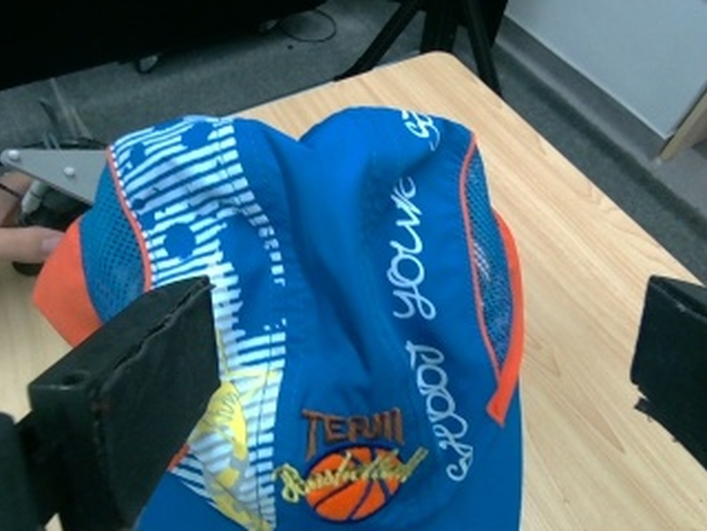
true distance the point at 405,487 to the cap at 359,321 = 6.2 centimetres
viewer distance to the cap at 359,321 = 14.6 centimetres
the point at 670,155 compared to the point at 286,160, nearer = The point at 286,160
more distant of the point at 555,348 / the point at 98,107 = The point at 98,107
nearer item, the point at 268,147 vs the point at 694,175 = The point at 268,147
